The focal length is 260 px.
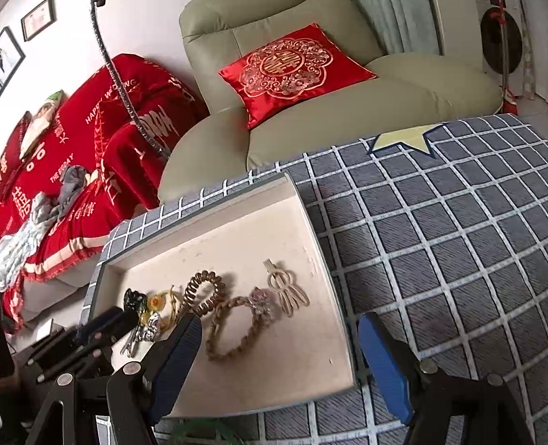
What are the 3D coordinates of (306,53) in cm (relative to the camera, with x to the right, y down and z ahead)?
(10.1, -55.1, 69.0)

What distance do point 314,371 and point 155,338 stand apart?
0.165 meters

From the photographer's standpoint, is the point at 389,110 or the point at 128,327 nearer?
the point at 128,327

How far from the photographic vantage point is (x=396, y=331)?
15.5 cm

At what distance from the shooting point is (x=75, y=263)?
3.081ft

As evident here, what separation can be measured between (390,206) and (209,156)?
48.2 cm

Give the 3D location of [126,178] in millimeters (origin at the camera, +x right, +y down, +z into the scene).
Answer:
(-488, -158, 738)

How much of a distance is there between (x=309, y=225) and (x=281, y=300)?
0.066m

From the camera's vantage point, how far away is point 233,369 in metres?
0.178

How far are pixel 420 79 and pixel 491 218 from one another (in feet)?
1.855

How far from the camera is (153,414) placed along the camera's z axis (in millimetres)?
56

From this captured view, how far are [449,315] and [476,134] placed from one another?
258 mm

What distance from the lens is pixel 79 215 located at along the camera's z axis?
35.25 inches

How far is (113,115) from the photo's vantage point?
30.45 inches

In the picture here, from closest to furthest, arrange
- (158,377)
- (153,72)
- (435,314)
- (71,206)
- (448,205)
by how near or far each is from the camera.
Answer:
(158,377)
(435,314)
(448,205)
(71,206)
(153,72)

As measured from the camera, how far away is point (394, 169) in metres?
0.257

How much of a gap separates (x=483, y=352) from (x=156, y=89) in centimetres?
145.2

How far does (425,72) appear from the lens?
21.31 inches

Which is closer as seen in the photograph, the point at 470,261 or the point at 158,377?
the point at 158,377

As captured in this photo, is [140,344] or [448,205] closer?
[448,205]

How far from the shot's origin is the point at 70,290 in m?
1.151

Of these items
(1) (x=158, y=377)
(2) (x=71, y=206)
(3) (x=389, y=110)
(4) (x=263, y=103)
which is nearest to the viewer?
(1) (x=158, y=377)

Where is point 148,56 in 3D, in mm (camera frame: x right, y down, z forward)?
(-741, -1012, 1147)
